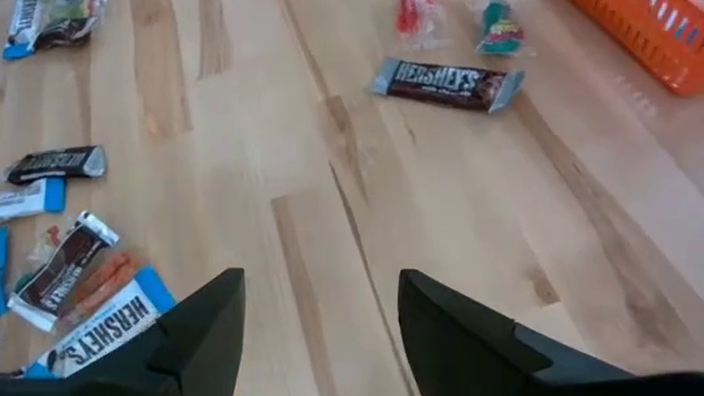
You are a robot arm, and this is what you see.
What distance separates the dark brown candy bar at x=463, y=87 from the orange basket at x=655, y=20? ~3.9 in
